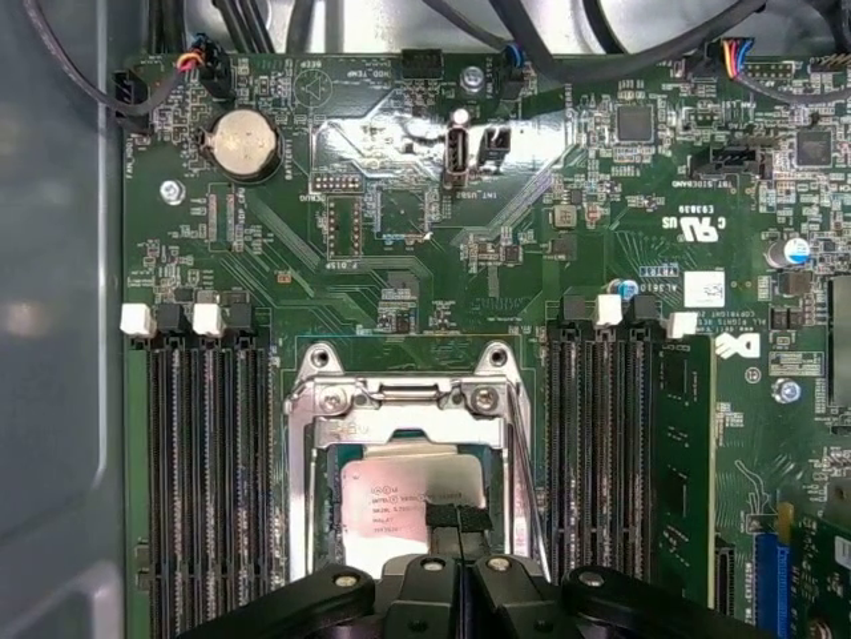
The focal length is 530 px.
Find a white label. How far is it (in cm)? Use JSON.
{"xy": [705, 286], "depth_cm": 17.1}
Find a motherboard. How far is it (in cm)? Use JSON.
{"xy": [430, 276], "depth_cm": 17.0}
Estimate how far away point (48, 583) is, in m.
0.138
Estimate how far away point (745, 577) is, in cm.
17.2
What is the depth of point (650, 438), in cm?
16.7
